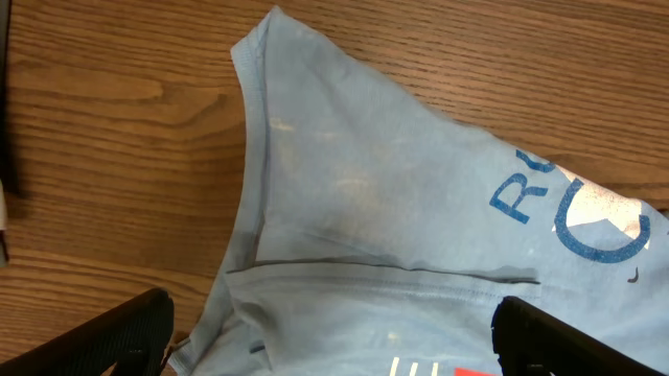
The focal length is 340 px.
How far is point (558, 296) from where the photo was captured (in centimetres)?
22.4

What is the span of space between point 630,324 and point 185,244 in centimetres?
30.2

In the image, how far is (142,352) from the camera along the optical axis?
0.082m

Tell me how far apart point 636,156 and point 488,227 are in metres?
0.109

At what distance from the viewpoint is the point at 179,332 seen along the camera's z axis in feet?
0.774

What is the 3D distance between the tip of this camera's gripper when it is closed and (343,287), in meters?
0.140

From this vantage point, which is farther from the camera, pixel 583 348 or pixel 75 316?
pixel 75 316

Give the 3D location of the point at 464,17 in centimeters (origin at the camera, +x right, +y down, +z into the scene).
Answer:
(7.8, -10.5, 20.5)

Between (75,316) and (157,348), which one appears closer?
(157,348)

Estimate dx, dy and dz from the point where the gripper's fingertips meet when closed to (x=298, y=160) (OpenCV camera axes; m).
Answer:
(-0.023, -0.052, 0.121)

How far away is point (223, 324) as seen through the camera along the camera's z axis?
236 millimetres

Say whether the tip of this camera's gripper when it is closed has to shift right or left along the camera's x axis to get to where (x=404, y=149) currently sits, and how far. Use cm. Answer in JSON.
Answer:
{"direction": "right", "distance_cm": 4.3}

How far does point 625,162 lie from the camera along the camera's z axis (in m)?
0.221

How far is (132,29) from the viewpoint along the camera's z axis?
8.02 inches

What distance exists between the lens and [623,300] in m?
0.224

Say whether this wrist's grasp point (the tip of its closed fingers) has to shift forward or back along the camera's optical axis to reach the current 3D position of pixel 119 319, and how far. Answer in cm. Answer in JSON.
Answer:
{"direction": "back", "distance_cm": 2.2}

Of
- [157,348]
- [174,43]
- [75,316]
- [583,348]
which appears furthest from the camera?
[75,316]

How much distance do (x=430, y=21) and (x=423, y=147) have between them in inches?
3.02

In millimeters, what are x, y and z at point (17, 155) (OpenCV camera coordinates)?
(-204, -22, 214)

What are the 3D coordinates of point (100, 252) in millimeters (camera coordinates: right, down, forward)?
(-158, 42, 226)

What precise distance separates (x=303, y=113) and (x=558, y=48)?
0.164 m

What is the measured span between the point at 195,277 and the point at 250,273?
3.8 cm

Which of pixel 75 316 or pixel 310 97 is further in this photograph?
pixel 75 316

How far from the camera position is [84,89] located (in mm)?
209

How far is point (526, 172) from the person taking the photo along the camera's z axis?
21.3cm

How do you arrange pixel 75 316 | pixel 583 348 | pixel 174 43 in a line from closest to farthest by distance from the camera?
pixel 583 348, pixel 174 43, pixel 75 316

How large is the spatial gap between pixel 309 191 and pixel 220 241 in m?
0.069
